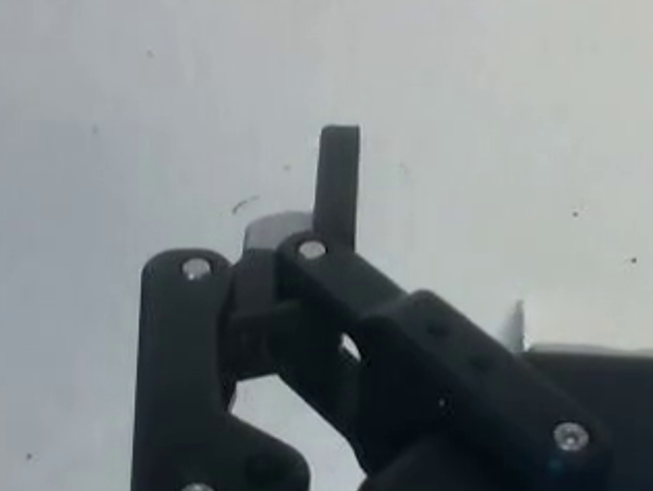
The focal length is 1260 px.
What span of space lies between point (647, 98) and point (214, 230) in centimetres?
21.9

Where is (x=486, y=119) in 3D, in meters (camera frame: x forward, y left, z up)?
(0.590, -0.075, 0.059)

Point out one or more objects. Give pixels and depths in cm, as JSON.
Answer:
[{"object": "white cloth", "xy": [365, 9], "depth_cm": 56.1}]

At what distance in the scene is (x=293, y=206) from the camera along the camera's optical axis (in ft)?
2.044

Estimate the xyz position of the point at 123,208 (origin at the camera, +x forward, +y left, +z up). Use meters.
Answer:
(0.628, 0.099, 0.018)

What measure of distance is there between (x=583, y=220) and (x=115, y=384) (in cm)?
27.0

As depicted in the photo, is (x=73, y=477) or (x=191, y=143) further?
(x=73, y=477)

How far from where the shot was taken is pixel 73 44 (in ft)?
1.896

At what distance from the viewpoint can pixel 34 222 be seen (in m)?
0.635

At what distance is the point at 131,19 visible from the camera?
0.570 meters

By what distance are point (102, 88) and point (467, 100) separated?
0.166m

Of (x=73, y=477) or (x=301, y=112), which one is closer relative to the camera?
(x=301, y=112)

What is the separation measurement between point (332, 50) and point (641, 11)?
0.450ft

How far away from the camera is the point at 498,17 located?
0.560 metres

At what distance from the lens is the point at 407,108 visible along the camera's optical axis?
0.589 meters

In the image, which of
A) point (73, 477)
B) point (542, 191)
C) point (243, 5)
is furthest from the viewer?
point (73, 477)

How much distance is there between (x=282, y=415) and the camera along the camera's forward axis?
27.76 inches

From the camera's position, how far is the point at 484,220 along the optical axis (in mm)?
624
